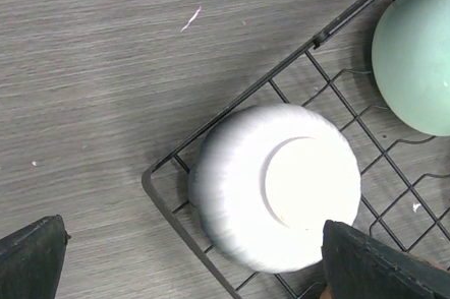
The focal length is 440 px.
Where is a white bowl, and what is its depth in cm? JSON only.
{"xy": [276, 177], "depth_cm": 25.0}
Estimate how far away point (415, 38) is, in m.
0.31
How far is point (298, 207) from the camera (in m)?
0.25
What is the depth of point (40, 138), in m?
0.31
